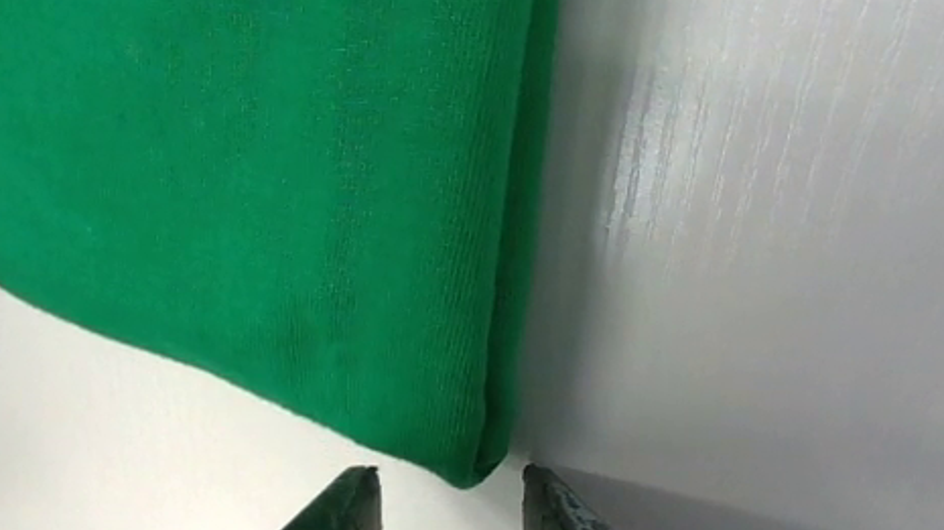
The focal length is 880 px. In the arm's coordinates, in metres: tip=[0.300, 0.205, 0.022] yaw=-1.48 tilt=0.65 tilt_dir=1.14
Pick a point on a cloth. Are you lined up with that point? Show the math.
Cloth: pixel (161, 59)
Where the gripper would land if lowered vertically: (480, 464)
Error right in the image: about -0.050 m
Error up in the image: about 0.066 m
Image right, in the arm's axes = (cos(yaw), sin(yaw)) = (cos(-1.48), sin(-1.48)) = (0.091, -0.996)
Image up, in the arm's axes = (-sin(yaw), cos(yaw)) = (0.996, 0.091)
Move = error right * image right + error up * image up = -0.050 * (0.091, -0.996) + 0.066 * (0.996, 0.091) = (0.061, 0.056) m
Target = tip + move = (0.300, 0.205) + (0.061, 0.056) = (0.361, 0.261) m
Distance to move = sqrt(0.061^2 + 0.056^2) = 0.083 m
Lined up (within 0.02 m)? 0.083 >= 0.02, so no
